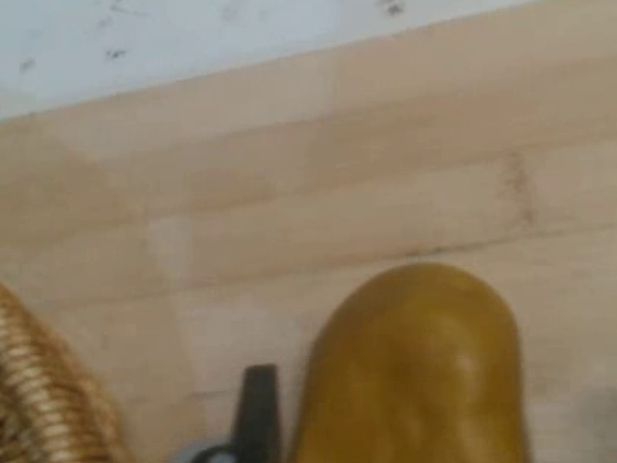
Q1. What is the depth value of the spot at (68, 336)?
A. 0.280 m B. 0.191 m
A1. A

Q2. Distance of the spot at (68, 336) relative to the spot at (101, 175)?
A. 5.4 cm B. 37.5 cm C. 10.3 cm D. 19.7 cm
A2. A

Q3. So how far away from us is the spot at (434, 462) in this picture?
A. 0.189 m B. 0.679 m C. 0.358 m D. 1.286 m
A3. A

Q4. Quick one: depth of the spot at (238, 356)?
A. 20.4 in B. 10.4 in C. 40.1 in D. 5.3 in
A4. B

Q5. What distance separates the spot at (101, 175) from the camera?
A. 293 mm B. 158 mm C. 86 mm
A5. A

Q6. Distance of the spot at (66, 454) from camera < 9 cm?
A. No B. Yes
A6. A

